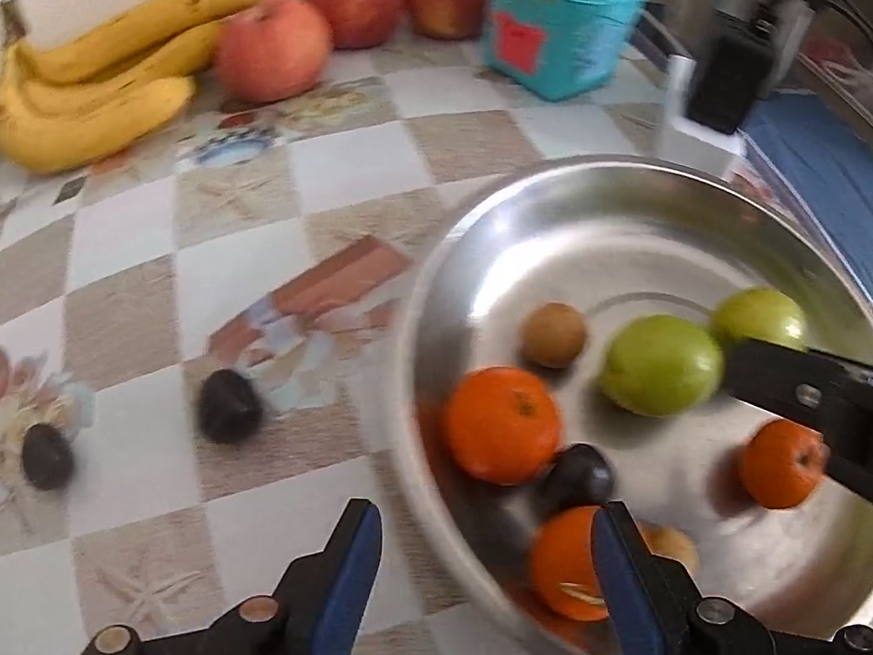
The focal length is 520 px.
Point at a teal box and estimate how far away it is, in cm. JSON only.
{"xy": [563, 13], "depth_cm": 23.8}
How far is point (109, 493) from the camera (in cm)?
16.2
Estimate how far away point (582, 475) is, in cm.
16.3
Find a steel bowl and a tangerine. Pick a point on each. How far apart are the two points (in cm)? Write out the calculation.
Steel bowl: at (614, 236), depth ≈ 23.7 cm
Tangerine: at (502, 418), depth ≈ 15.9 cm
Difference in the image plane ≈ 9.9 cm
Depth difference = 23.7 - 15.9 = 7.8 cm
Straight-line distance = sqrt(difference in the image plane^2 + depth difference^2) = sqrt(9.9^2 + 7.8^2) = 12.6 cm
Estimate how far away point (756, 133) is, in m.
0.319
